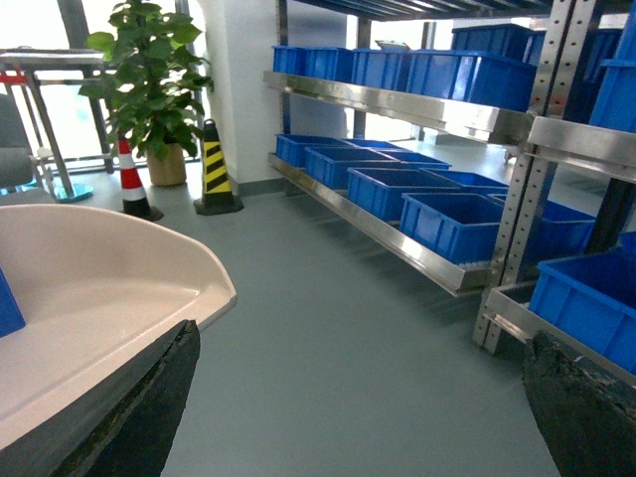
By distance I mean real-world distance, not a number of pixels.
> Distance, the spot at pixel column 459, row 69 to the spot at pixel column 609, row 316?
That's roughly 0.86 metres.
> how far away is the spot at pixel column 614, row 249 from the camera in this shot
Roughly 1.38 metres from the viewpoint.
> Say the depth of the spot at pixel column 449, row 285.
Its depth is about 1.53 metres.
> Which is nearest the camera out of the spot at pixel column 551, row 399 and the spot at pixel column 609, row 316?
The spot at pixel column 551, row 399, I think.
